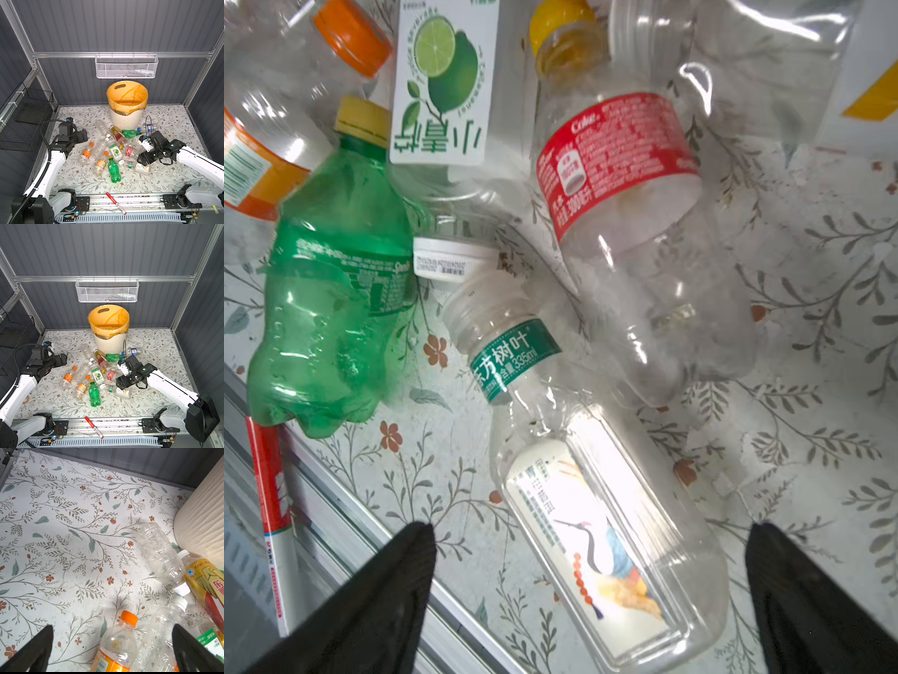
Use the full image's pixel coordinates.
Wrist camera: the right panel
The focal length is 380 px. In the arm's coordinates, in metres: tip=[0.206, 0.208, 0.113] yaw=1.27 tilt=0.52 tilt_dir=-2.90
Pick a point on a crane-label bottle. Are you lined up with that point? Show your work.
Crane-label bottle: at (598, 526)
Where the gripper would land: (627, 464)
Gap right in the picture ≈ -0.010 m
Gap up in the picture ≈ -0.020 m
Picture right, in the arm's axes = (cos(yaw), sin(yaw)) = (cos(1.27), sin(1.27)) = (0.296, 0.955)
Picture up, in the arm's axes = (-sin(yaw), cos(yaw)) = (-0.955, 0.296)
Move = gap right * picture right + gap up * picture up = -0.010 * (0.296, 0.955) + (-0.020) * (-0.955, 0.296) = (0.016, -0.015) m
Target = tip + move = (0.206, 0.208) + (0.016, -0.015) = (0.222, 0.193) m
Length of the move = sqrt(0.016^2 + (-0.015)^2) = 0.022 m
Lined up (within 0.02 m)? 0.022 >= 0.02, so no
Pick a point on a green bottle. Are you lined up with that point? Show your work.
Green bottle: at (327, 314)
Where the gripper would land: (627, 464)
Gap right in the picture ≈ -0.145 m
Gap up in the picture ≈ 0.055 m
Picture right, in the arm's axes = (cos(yaw), sin(yaw)) = (cos(1.27), sin(1.27)) = (0.296, 0.955)
Picture up, in the arm's axes = (-sin(yaw), cos(yaw)) = (-0.955, 0.296)
Move = gap right * picture right + gap up * picture up = -0.145 * (0.296, 0.955) + 0.055 * (-0.955, 0.296) = (-0.095, -0.122) m
Target = tip + move = (0.206, 0.208) + (-0.095, -0.122) = (0.111, 0.086) m
Length of the move = sqrt((-0.095)^2 + (-0.122)^2) = 0.155 m
Lined up (within 0.02 m)? 0.155 >= 0.02, so no
